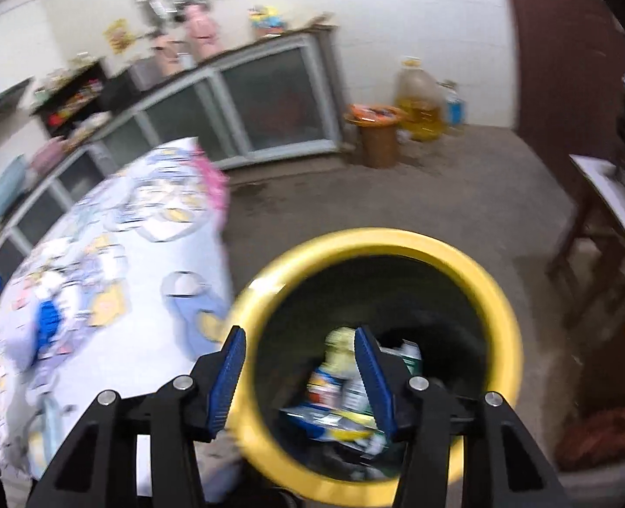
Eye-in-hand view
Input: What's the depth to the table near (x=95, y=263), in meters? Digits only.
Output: 0.329
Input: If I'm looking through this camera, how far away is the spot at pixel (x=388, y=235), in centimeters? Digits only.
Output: 29.1
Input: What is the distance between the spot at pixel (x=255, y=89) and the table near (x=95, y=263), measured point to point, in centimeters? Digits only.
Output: 108.2
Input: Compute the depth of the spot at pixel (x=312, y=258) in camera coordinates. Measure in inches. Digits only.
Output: 11.8
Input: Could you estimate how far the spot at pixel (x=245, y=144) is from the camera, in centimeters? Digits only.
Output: 129.6
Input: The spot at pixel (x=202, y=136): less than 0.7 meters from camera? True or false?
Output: false
